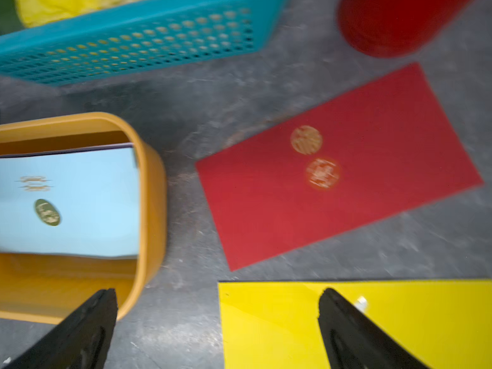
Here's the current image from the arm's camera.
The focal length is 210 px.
Operator: If a spotlight sweeping sideways lit the bright yellow paper envelope at [440, 318] first and then the red paper envelope at [366, 157], which way was it moving, right or left?
Options: right | left
Robot: left
Operator: Suppose the red paper envelope at [366, 157] is slid to the left in the camera's view while the gripper stays still. Relative to the gripper, is the red paper envelope at [366, 157] moving toward it or away from it?
Options: away from it | toward it
Robot: toward it
Operator: If the robot kept only the left half of the image, would the part of the shallow mustard-yellow plastic tub at [32, 288] still be visible?
Options: yes | no
Robot: yes
